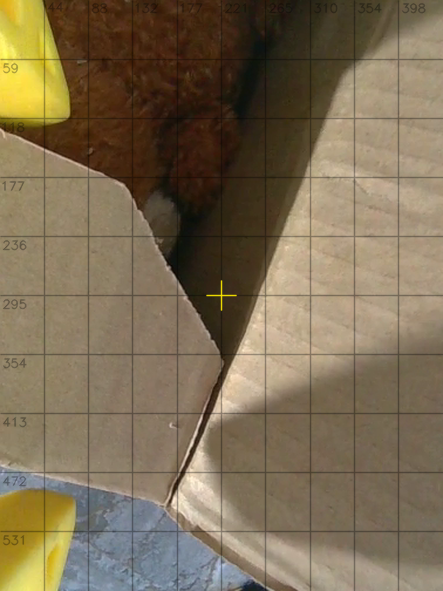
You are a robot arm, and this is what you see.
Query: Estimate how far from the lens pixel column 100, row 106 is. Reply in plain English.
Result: Pixel column 100, row 106 has a depth from the camera of 15.3 cm.
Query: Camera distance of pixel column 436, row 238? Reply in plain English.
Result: Along the camera's viewing axis, pixel column 436, row 238 is 9.8 cm out.
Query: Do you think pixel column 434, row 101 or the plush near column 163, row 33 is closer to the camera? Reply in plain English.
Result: From the camera's viewpoint, the closer of pixel column 434, row 101 and the plush near column 163, row 33 is pixel column 434, row 101.
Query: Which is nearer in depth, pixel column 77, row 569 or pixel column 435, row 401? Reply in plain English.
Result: Between pixel column 77, row 569 and pixel column 435, row 401, the one that comes first in depth is pixel column 435, row 401.
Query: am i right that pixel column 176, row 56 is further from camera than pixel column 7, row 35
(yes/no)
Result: yes
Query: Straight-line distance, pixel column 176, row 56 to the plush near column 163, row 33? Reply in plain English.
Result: distance from pixel column 176, row 56 to the plush near column 163, row 33 is roughly 0.8 cm
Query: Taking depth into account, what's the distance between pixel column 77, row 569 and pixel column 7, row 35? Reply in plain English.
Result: In the real scene, pixel column 77, row 569 and pixel column 7, row 35 are separated by 30.9 cm, point to point.
